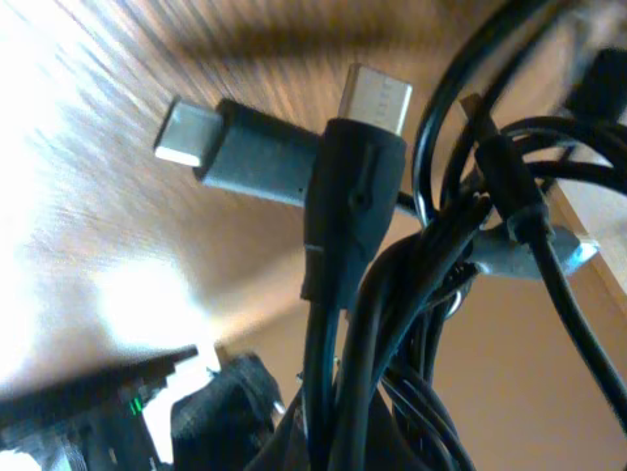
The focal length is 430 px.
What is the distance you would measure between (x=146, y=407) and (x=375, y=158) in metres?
0.381

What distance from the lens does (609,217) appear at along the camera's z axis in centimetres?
81.5

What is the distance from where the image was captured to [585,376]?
857 mm

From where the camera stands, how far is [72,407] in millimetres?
320

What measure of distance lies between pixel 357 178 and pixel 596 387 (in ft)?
3.364

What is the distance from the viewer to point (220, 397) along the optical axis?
0.245 m

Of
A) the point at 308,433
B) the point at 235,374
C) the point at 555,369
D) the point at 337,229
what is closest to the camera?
the point at 308,433

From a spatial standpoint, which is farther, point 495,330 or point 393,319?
point 495,330

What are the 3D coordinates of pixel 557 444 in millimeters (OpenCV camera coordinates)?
(507, 434, 835)

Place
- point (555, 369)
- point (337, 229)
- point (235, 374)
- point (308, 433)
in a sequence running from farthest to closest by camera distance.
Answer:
point (555, 369)
point (235, 374)
point (337, 229)
point (308, 433)

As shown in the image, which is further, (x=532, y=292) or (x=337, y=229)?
(x=532, y=292)

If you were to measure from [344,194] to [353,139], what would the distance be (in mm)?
11

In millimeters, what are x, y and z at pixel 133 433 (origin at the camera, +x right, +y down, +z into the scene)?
(-150, 166, 366)

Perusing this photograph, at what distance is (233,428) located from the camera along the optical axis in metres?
0.261

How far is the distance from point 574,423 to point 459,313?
1.073 ft

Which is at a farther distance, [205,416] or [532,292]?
[532,292]

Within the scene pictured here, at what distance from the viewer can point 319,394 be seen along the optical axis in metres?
0.075

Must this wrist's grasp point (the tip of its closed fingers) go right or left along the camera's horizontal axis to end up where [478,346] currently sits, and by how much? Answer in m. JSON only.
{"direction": "right", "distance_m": 0.348}

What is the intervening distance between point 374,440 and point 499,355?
930 mm

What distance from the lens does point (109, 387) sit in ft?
1.182

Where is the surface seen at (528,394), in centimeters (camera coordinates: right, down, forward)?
(45.5, 33.6, 85.7)

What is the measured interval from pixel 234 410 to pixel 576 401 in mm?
881

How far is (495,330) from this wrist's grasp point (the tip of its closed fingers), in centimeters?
89.8

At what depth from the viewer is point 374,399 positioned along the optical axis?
0.076 meters

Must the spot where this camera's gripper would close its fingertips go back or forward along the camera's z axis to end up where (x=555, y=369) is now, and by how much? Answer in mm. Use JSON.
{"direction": "forward", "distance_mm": 768}

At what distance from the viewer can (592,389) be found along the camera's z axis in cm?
85.1

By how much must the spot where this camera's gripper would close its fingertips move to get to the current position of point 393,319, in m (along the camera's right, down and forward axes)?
(0.011, -0.015, 0.000)
